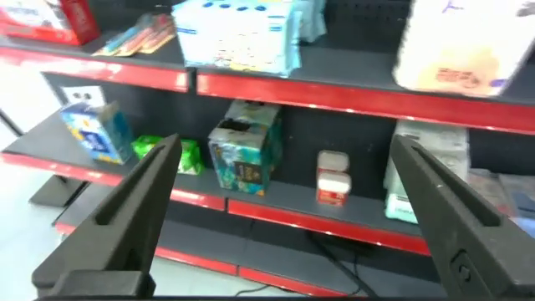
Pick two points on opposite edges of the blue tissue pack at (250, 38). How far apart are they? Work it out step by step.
Physical span ≈ 20.6 cm
Edges: (179, 38), (298, 38)
Span in the image = 298 - 179 = 119 px
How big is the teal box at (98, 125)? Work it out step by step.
Physical span ≈ 19.9 cm
Edges: (85, 103), (120, 163)
Span in the image = √((120 - 85)² + (163 - 103)²) = 69 px
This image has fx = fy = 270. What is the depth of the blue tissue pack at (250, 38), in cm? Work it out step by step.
Distance from the camera = focal length · physical span / span in the image = 270 · 20.6 / 119 = 46.7 cm
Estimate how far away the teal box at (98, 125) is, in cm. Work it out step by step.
Distance from the camera = focal length · physical span / span in the image = 270 · 19.9 / 69 = 77.9 cm
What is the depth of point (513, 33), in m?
0.357
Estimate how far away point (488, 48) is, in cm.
37.4
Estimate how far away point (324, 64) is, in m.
0.506
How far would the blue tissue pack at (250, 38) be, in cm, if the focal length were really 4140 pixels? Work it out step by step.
Distance from the camera = focal length · physical span / span in the image = 4140 · 20.6 / 119 = 716.7 cm
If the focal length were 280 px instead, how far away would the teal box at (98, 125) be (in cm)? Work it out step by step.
Distance from the camera = focal length · physical span / span in the image = 280 · 19.9 / 69 = 80.8 cm
